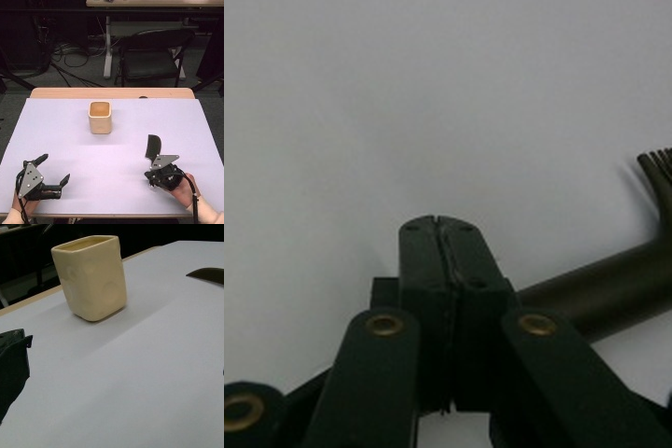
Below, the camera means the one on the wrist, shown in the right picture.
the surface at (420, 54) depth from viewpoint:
15.8 cm
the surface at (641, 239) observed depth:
14.2 cm
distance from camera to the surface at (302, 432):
6.0 cm
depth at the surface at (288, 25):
15.4 cm
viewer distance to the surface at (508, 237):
13.5 cm
